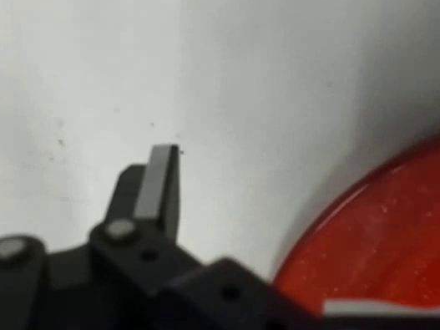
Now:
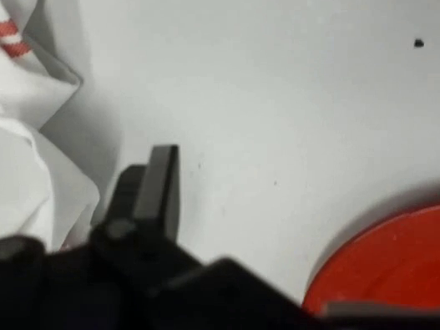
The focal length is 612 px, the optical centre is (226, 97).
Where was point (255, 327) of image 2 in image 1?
on the gripper
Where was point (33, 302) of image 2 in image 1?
on the gripper
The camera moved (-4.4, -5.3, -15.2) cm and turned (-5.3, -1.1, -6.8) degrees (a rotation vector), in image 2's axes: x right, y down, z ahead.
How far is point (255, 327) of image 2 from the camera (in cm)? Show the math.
In image 1: it moves with the camera, so can't triangulate
Estimated depth ≈ 8.6 cm
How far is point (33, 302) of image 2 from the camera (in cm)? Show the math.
In image 1: it moves with the camera, so can't triangulate
Estimated depth ≈ 9.7 cm
